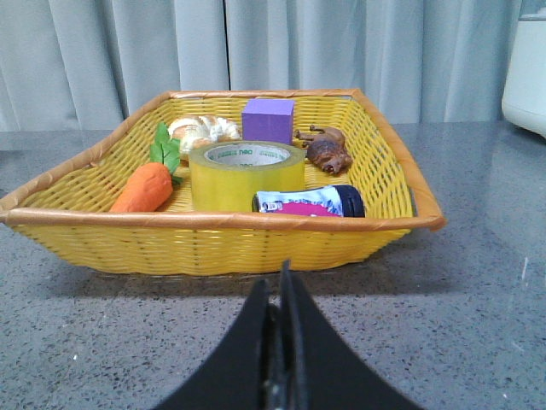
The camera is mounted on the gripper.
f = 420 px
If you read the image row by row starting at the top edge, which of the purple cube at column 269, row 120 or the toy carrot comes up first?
the purple cube
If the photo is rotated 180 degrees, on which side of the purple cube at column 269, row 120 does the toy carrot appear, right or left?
right
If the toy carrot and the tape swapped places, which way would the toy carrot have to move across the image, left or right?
right
